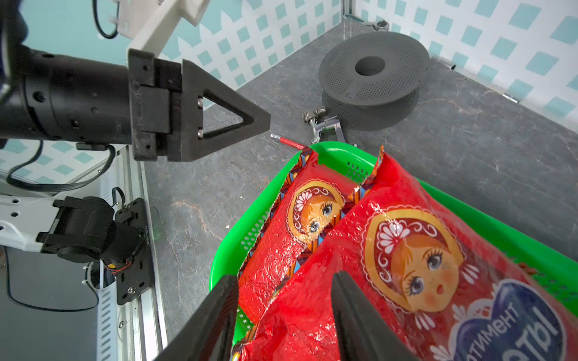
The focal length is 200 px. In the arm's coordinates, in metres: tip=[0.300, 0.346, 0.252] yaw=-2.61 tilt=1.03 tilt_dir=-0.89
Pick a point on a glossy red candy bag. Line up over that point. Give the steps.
Glossy red candy bag: at (316, 189)
Where the gripper would land: (309, 298)
Gap right in the image ~ 0.011 m
Gap up in the image ~ 0.102 m
Image right, in the arm's axes = (cos(yaw), sin(yaw)) = (cos(-2.61), sin(-2.61)) = (-0.862, -0.507)
Image up, in the arm's axes = (-sin(yaw), cos(yaw)) = (0.507, -0.862)
Move = gap right * image right + gap up * image up = 0.011 * (-0.862, -0.507) + 0.102 * (0.507, -0.862) = (0.042, -0.094) m
Target = tip + move = (0.300, 0.346) + (0.042, -0.094) = (0.342, 0.252) m
Distance to move = sqrt(0.042**2 + (-0.094)**2) = 0.103 m
Lined up already (within 0.02 m)? 0.103 >= 0.02, so no
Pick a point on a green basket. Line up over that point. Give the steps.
Green basket: at (342, 157)
Where the gripper would land: (309, 298)
Gap right in the image ~ 0.050 m
Gap up in the image ~ 0.174 m
Image right, in the arm's axes = (cos(yaw), sin(yaw)) = (cos(-2.61), sin(-2.61)) = (-0.862, -0.507)
Image up, in the arm's axes = (-sin(yaw), cos(yaw)) = (0.507, -0.862)
Move = gap right * image right + gap up * image up = 0.050 * (-0.862, -0.507) + 0.174 * (0.507, -0.862) = (0.045, -0.175) m
Target = tip + move = (0.300, 0.346) + (0.045, -0.175) = (0.345, 0.171) m
Distance to move = sqrt(0.045**2 + (-0.175)**2) = 0.181 m
Lined up already (within 0.02 m)? 0.181 >= 0.02, so no
